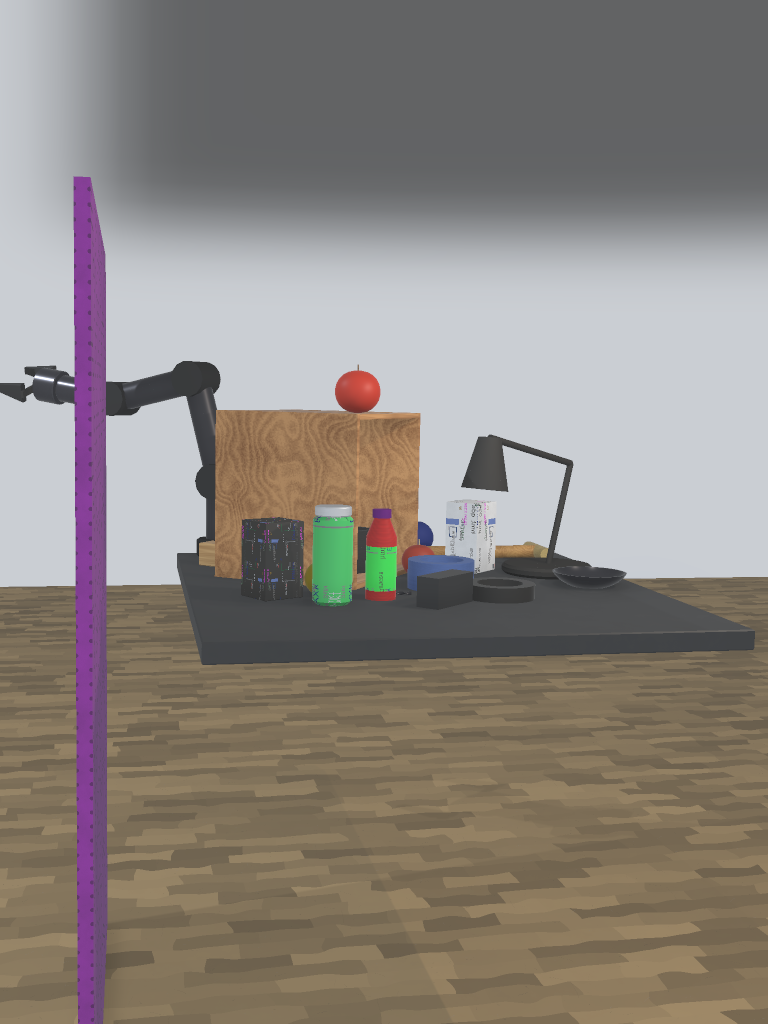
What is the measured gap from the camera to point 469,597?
6.096 feet

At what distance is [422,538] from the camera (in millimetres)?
2374

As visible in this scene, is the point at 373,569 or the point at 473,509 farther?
the point at 473,509

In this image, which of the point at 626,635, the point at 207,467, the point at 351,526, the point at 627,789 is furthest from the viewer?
the point at 627,789

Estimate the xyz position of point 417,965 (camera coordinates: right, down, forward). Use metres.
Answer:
(0.064, 0.868, 2.262)

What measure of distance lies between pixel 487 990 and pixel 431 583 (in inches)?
34.22

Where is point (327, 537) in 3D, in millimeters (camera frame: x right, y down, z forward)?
(-85, 38, 1783)

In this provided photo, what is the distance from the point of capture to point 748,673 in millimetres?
4747

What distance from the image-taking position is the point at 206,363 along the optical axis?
7.584 ft

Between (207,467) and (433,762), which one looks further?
(433,762)

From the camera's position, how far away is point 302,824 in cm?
298.8

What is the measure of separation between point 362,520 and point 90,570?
81.5 cm

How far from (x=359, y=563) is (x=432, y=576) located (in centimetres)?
29.3

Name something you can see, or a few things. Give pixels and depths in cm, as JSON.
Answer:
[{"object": "block", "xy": [444, 589], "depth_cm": 179.7}, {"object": "bottle", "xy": [381, 557], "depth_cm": 184.6}]

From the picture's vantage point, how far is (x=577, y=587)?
2024mm

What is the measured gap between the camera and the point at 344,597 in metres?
1.798

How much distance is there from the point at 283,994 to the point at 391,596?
81.7cm

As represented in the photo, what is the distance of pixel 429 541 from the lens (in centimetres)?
238.4
